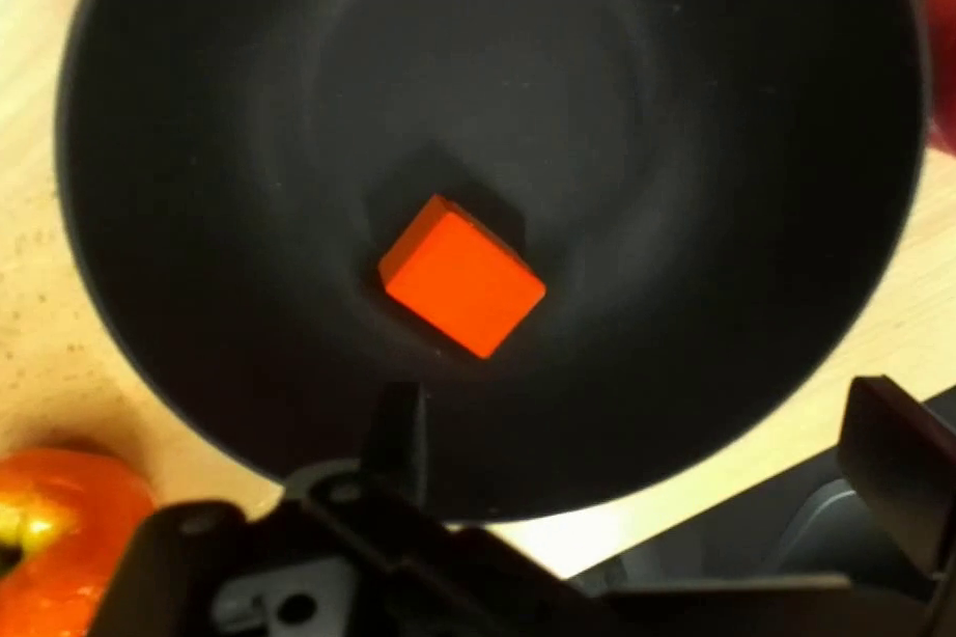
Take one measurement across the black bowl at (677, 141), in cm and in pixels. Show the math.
Real size ≈ 16.1 cm
Edge pixels: (79, 259), (888, 259)
Size in pixels = 888 - 79 = 809 px
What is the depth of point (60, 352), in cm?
22.9
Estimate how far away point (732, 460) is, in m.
0.308
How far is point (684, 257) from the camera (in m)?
0.206
